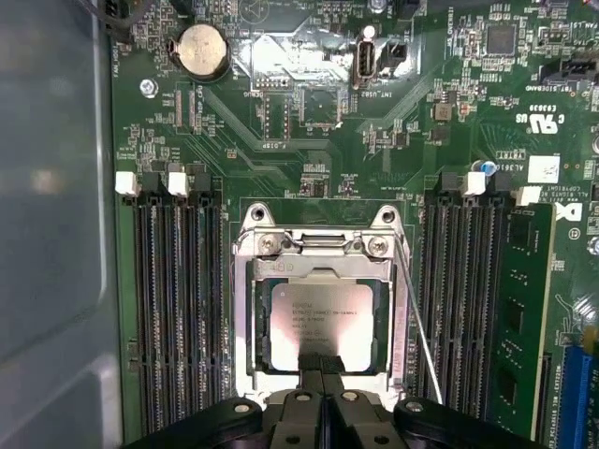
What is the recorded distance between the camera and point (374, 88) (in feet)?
0.515

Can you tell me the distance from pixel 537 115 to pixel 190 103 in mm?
149

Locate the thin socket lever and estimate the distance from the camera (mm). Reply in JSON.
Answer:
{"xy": [418, 323], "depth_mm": 165}

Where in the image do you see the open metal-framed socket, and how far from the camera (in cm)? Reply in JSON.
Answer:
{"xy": [248, 310], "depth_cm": 16.4}

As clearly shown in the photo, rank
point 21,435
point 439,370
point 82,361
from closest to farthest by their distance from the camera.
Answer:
1. point 21,435
2. point 82,361
3. point 439,370

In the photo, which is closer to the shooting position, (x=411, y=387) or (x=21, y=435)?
(x=21, y=435)

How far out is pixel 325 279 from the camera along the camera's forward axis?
158 mm

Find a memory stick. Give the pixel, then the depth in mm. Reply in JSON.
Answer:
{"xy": [517, 310], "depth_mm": 146}

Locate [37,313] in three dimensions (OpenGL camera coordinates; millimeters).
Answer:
(-86, -28, -120)

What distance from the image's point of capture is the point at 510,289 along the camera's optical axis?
15.2 cm

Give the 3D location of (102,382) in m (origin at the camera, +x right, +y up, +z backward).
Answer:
(-0.088, -0.068, -0.163)

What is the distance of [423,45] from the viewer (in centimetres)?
15.5

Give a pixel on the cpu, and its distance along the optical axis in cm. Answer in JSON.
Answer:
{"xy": [320, 317], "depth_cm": 15.9}

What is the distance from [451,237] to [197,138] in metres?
0.118

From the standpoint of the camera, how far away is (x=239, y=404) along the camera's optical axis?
107 mm

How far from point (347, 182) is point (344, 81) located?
0.140ft

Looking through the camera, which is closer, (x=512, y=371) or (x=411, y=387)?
(x=512, y=371)

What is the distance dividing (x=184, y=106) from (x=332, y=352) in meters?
0.123

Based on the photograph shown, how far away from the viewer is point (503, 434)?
0.291 ft

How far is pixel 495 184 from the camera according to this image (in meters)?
0.142

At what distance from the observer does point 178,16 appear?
154mm
